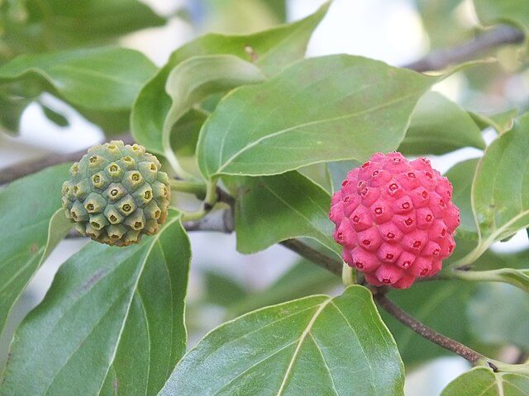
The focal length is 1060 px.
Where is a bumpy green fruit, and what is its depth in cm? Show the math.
Location: (116, 194)
Edge pixels: (62, 200), (169, 188)
Size in pixels = √((169 - 62)² + (200 - 188)²) = 108 px
Actual size ≈ 1.8 cm
Distance from the camera = focal length × actual size / size in pixels = 1060 × 1.8 / 108 = 17.7 cm
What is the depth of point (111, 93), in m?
0.231
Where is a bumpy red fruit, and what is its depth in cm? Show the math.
Location: (395, 219)
Edge pixels: (382, 153), (407, 287)
Size in pixels = √((407 - 382)² + (287 - 153)²) = 136 px
Actual size ≈ 2.2 cm
Distance from the camera = focal length × actual size / size in pixels = 1060 × 2.2 / 136 = 17.1 cm
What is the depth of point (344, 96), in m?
0.191
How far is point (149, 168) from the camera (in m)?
0.174
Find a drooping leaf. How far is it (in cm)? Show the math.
Location: (310, 116)
Edge pixels: (197, 148), (437, 80)
Size in pixels = √((437 - 197)² + (148 - 80)²) = 249 px
Actual size ≈ 4.5 cm
Distance from the camera = focal length × actual size / size in pixels = 1060 × 4.5 / 249 = 19.2 cm
